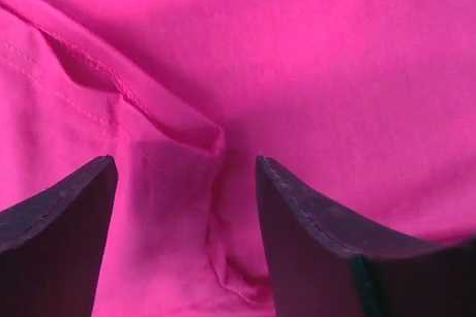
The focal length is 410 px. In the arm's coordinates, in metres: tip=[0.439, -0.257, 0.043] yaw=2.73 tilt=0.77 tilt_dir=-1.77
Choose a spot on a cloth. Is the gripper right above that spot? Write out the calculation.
Cloth: at (184, 22)
Spot straight below the gripper: (193, 155)
Offset right in the picture ≈ -0.004 m
Offset up in the picture ≈ 0.053 m
Picture right, in the arm's axes = (cos(yaw), sin(yaw)) = (cos(2.73), sin(2.73)) = (-0.916, 0.400)
Picture up, in the arm's axes = (-sin(yaw), cos(yaw)) = (-0.400, -0.916)
Move = offset right × picture right + offset up × picture up = -0.004 × (-0.916, 0.400) + 0.053 × (-0.400, -0.916) = (-0.018, -0.050) m
Target = tip + move = (0.439, -0.257) + (-0.018, -0.050) = (0.421, -0.307) m
Length of the move = √((-0.018)² + (-0.050)²) = 0.053 m
Lined up (within 0.02 m)? 0.053 ≥ 0.02, so no
